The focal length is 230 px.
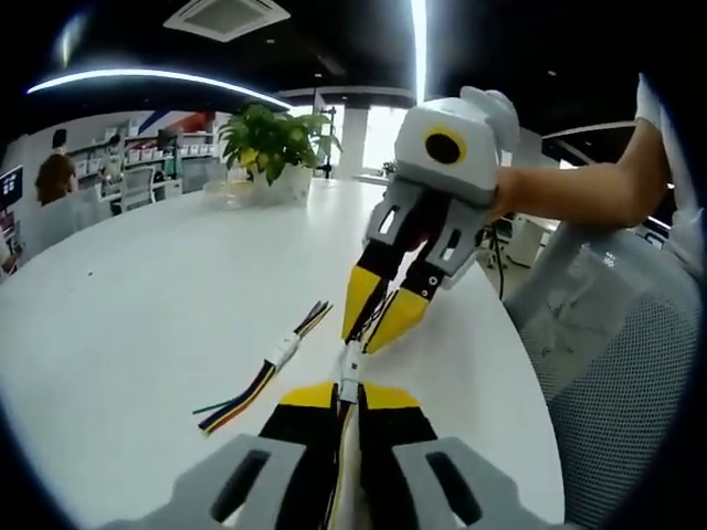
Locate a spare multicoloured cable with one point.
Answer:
(268, 373)

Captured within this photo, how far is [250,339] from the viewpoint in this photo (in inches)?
6.68

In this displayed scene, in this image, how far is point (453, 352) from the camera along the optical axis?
0.179 m

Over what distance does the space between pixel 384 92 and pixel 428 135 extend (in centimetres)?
526.7

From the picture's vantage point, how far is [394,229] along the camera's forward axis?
0.526 ft

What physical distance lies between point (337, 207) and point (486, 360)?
0.607 meters

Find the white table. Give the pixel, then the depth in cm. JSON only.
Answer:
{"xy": [166, 287], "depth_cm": 21.1}

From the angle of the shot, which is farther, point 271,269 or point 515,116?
point 271,269

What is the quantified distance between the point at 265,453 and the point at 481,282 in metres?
0.349

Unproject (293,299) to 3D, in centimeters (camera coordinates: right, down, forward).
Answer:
(-5.8, 2.5, 22.9)

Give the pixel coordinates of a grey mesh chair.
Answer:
(619, 363)

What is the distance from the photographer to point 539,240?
2493 mm

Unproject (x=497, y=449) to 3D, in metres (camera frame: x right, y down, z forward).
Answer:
(0.092, 0.110, 0.093)

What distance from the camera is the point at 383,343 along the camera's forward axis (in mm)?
141

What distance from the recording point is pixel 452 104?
11.5 centimetres

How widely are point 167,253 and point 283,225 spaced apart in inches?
9.47

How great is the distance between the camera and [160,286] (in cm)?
21.1

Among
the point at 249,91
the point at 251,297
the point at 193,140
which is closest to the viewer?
the point at 251,297

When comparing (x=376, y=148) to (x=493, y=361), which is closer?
(x=493, y=361)

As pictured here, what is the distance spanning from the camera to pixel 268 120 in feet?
1.757

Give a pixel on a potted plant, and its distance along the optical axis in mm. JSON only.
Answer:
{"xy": [271, 147], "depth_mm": 556}
